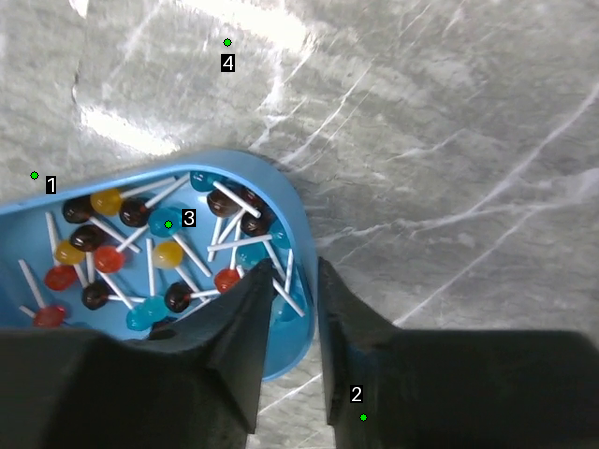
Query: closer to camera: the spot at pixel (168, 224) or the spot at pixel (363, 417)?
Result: The spot at pixel (363, 417).
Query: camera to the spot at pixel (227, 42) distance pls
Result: 15.6cm.
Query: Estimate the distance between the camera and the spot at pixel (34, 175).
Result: 19.1cm.
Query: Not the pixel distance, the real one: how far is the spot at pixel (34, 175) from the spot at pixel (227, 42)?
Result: 12.6cm.
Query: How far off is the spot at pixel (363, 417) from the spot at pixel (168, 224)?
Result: 14.6cm.
